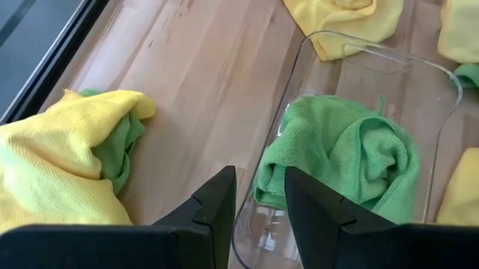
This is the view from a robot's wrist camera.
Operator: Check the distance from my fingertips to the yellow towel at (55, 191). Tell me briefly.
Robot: Around 0.238 m to the yellow towel at (55, 191).
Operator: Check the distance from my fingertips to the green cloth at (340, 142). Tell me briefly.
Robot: Around 0.179 m to the green cloth at (340, 142).
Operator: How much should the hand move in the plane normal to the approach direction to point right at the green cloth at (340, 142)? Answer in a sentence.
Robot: The gripper should go 0.096 m right and 0.039 m down.
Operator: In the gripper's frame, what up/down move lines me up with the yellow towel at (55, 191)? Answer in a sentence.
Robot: It's 0.078 m down.
